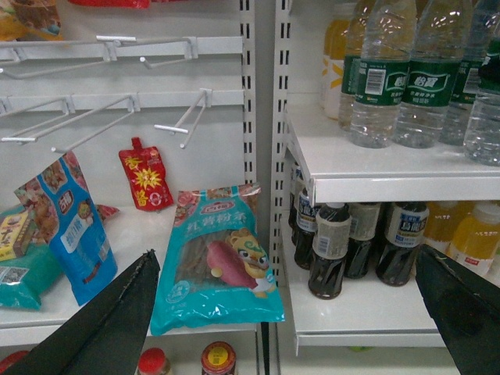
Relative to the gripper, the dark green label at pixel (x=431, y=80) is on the right.
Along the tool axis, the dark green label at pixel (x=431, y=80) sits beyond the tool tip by 0.348 m.
